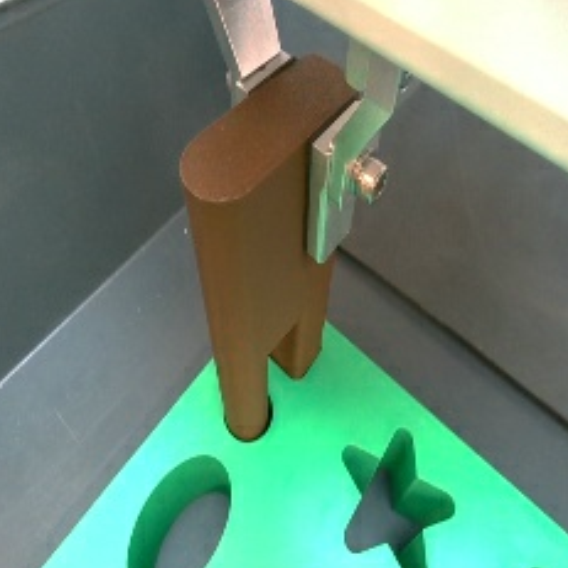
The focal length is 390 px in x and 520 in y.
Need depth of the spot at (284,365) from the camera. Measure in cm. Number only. 21.3
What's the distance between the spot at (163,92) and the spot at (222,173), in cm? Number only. 23.3
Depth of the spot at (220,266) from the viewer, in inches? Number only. 4.5
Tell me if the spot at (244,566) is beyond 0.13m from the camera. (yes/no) Yes
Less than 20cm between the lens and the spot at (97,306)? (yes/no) No
